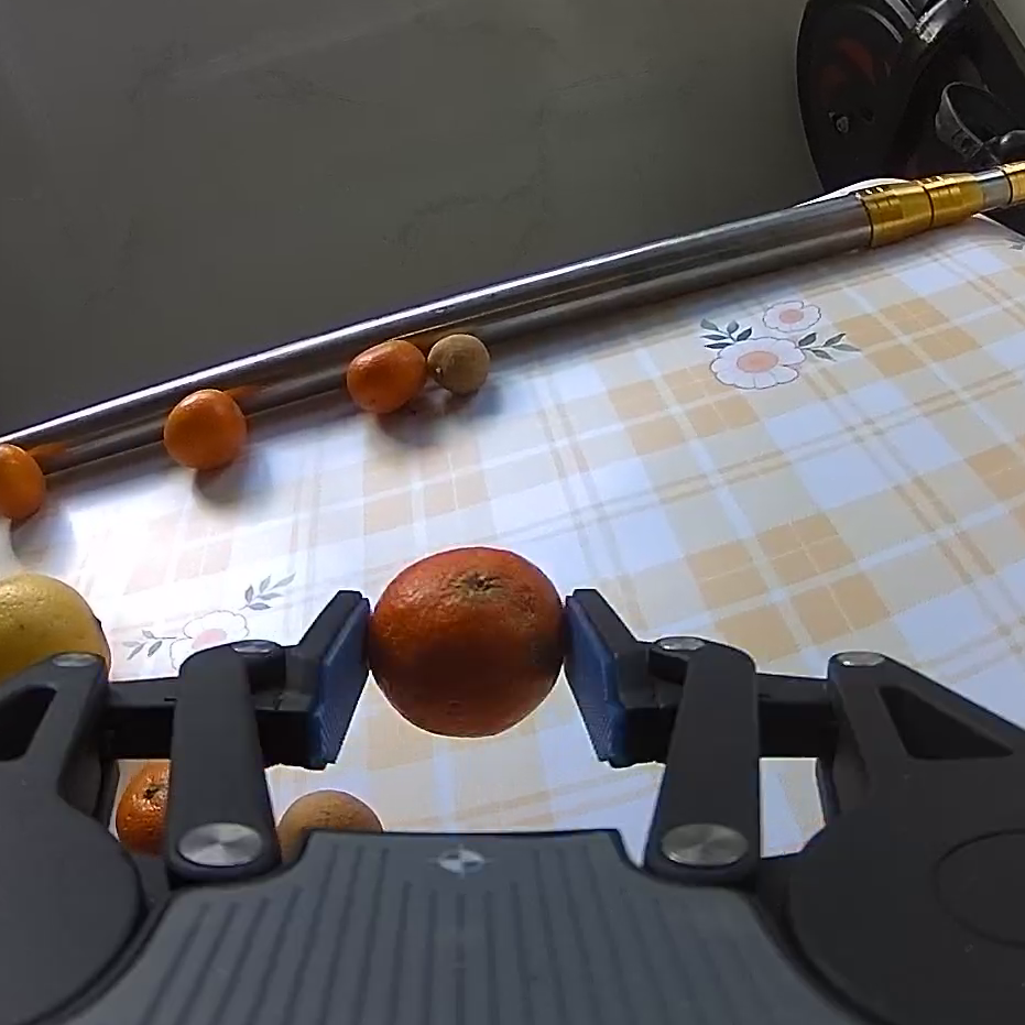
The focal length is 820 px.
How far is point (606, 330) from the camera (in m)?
0.368
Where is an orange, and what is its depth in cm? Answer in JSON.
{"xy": [465, 641], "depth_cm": 11.3}
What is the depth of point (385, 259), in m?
1.363
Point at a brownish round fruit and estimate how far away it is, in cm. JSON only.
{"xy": [459, 363], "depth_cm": 34.6}
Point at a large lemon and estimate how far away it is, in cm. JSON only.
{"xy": [24, 633], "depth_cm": 22.3}
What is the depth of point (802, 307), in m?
0.338
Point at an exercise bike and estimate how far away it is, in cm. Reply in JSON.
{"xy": [897, 44], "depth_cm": 85.2}
